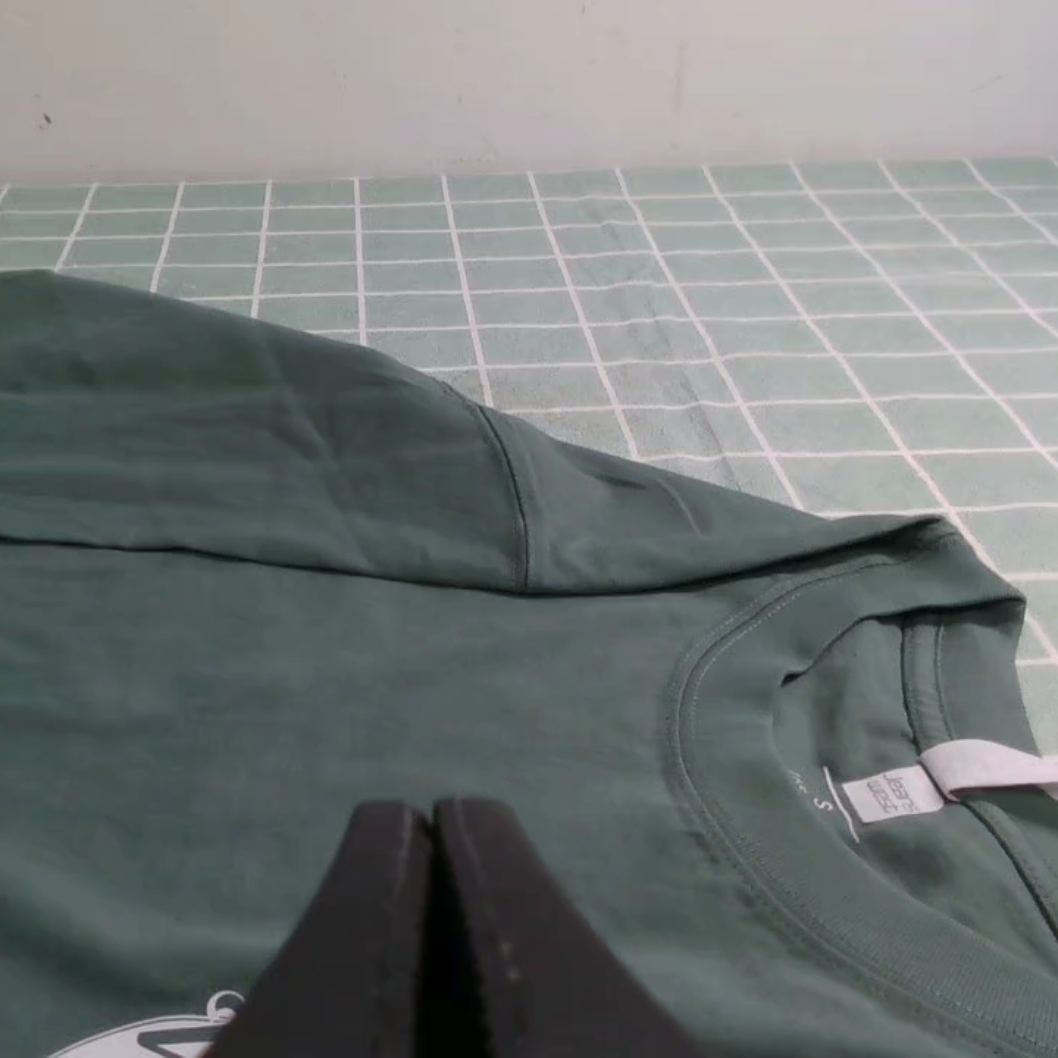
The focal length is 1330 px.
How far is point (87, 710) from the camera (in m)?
0.36
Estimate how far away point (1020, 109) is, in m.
0.74
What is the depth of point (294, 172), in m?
0.75
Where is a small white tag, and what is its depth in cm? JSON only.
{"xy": [892, 795], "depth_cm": 33.2}
